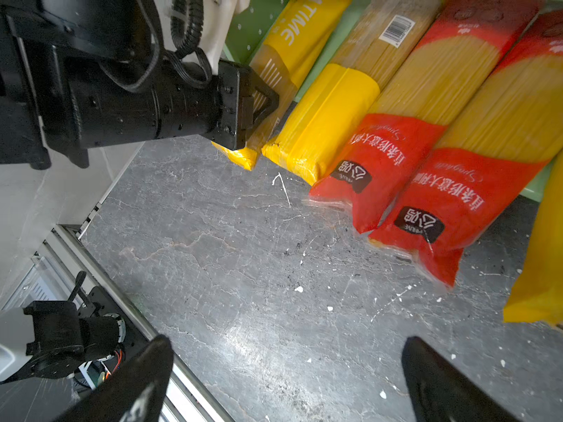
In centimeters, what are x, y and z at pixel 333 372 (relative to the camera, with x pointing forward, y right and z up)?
(31.7, 7.0, -20.3)

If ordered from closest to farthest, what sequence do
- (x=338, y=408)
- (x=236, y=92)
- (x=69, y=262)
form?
(x=236, y=92) < (x=338, y=408) < (x=69, y=262)

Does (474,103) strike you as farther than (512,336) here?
No

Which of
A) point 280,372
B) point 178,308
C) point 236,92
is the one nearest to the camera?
point 236,92

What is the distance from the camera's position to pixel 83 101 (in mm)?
141

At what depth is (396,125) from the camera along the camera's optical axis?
0.218m

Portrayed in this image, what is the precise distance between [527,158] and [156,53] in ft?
0.932

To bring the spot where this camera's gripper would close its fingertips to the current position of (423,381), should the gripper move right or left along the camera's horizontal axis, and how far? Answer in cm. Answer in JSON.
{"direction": "right", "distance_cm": 4.6}

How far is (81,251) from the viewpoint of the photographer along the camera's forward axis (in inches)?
20.80

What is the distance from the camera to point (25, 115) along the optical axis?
0.416 feet

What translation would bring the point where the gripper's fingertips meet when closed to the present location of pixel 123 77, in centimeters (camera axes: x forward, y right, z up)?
(5.0, -9.9, 12.5)

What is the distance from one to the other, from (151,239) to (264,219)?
0.238 meters

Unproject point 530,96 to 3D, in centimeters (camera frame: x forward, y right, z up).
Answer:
(19.7, 21.6, 9.3)

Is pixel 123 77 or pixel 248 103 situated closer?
pixel 123 77

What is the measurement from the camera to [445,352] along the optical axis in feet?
0.938

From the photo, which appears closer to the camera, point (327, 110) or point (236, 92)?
point (236, 92)

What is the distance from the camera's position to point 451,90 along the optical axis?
0.222m

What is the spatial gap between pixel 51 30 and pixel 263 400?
0.403 metres

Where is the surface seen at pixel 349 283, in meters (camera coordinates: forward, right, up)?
(0.342, 0.100, -0.099)

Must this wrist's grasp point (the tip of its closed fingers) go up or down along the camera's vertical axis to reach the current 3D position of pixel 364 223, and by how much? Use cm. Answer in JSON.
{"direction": "up", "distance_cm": 4.0}

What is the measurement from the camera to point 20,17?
113mm

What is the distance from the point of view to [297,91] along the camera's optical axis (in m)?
0.309

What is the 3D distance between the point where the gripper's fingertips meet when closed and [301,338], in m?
0.275

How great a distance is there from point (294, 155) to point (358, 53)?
0.435ft

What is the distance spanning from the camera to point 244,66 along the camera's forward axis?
0.677ft

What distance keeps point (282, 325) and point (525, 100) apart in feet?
1.190

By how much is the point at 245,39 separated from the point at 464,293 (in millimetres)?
434
